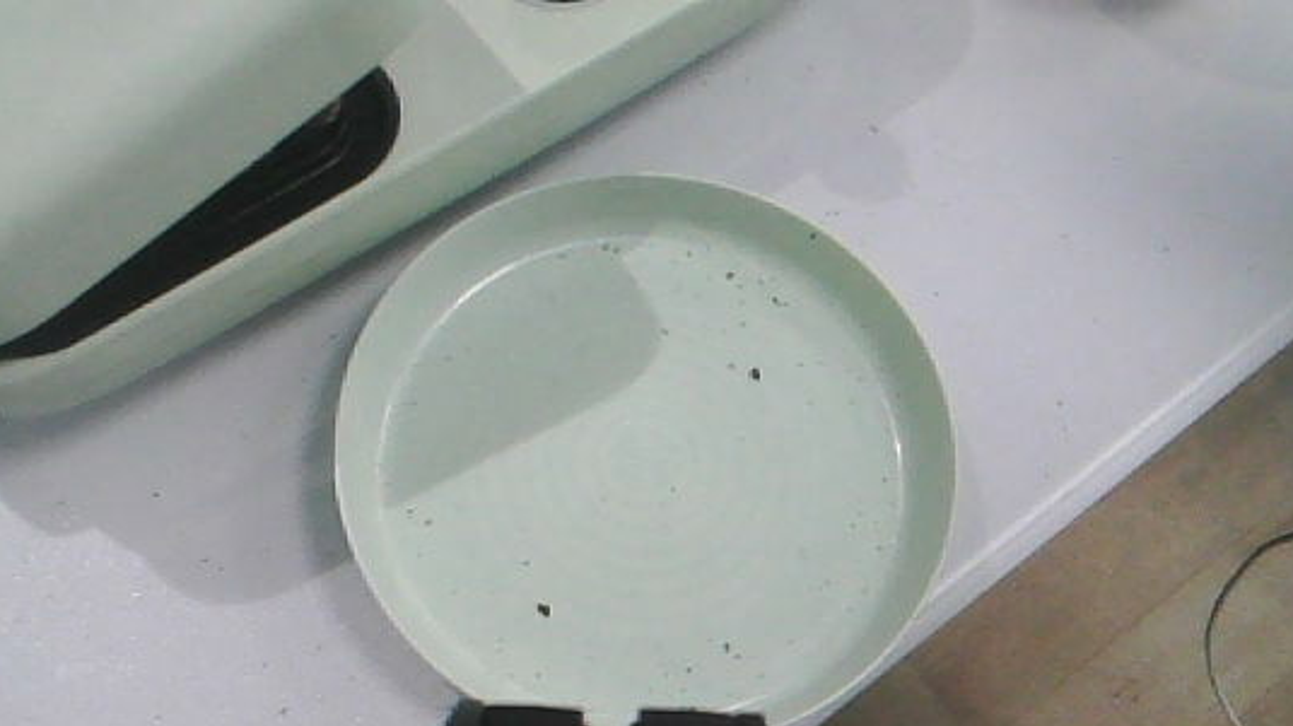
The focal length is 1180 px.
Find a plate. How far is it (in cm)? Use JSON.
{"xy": [645, 435], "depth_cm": 36.7}
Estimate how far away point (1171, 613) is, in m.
1.216
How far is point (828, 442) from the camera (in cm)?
36.9
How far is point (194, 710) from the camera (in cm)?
33.7
